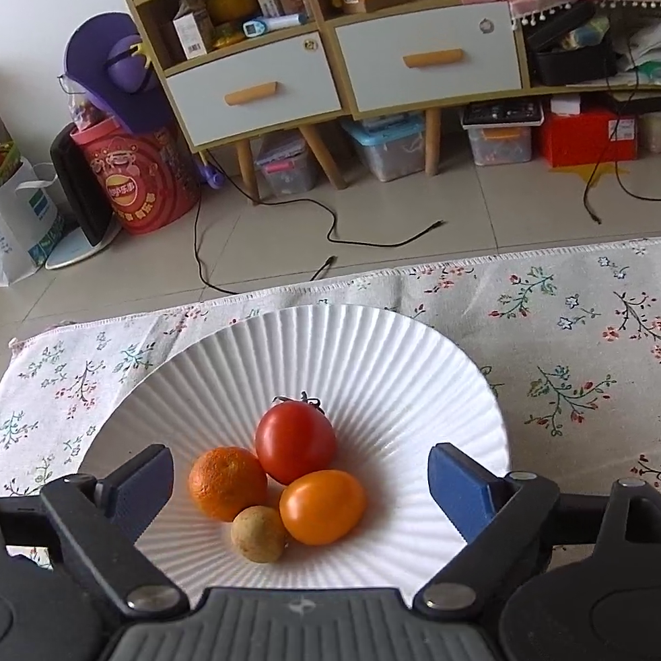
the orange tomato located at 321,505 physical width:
1.4 inches
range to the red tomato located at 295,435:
8.7 inches
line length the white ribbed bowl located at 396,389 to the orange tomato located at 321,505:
2.8 inches
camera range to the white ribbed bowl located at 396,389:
9.4 inches
